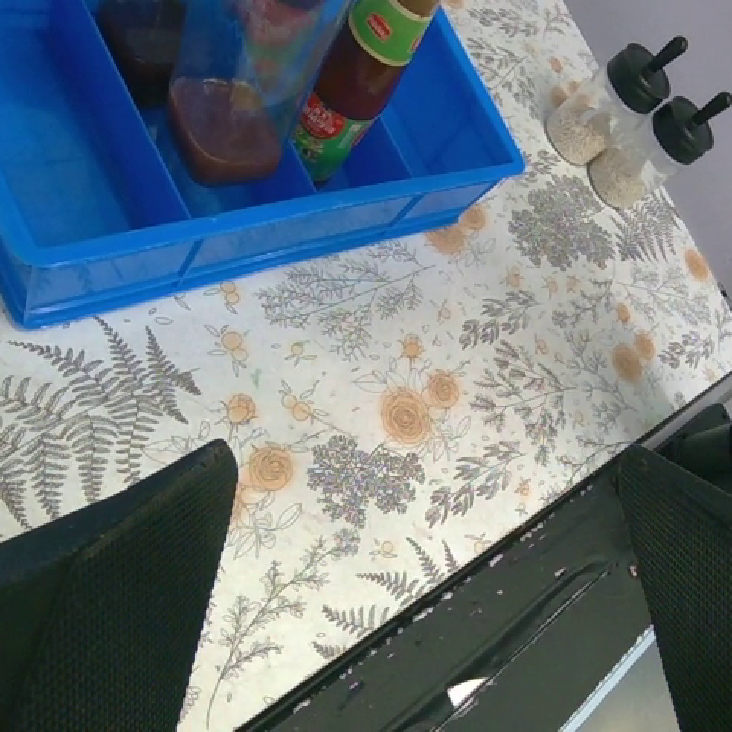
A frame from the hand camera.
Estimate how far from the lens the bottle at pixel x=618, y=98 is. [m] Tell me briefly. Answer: Looks like 0.62 m.
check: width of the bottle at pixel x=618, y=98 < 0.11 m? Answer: Yes
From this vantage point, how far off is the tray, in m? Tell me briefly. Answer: Depth: 0.37 m.
